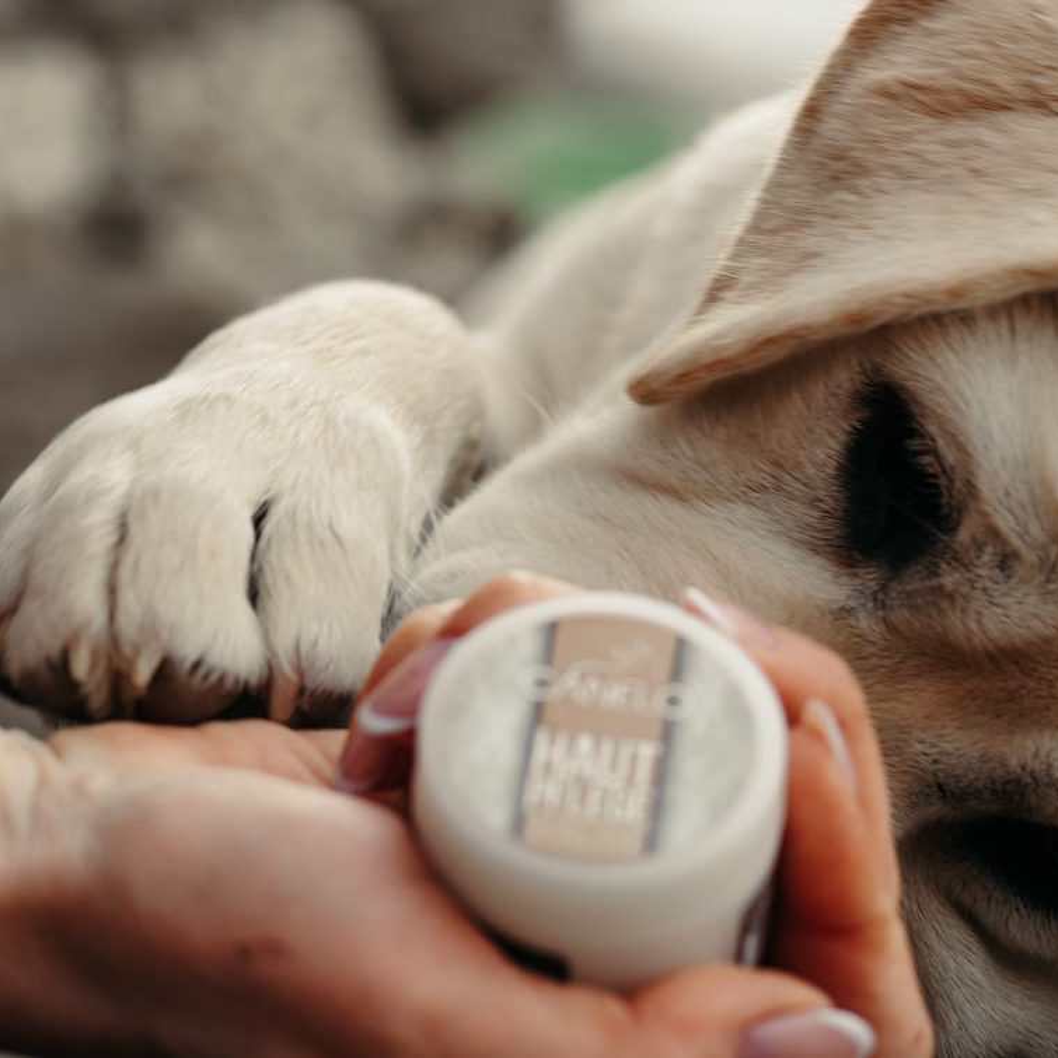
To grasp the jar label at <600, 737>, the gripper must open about 25 millimetres.
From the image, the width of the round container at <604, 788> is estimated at 65 millimetres.
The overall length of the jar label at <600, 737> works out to 43 millimetres.
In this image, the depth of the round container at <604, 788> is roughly 420 millimetres.
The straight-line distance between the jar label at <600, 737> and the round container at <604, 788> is 10 millimetres.
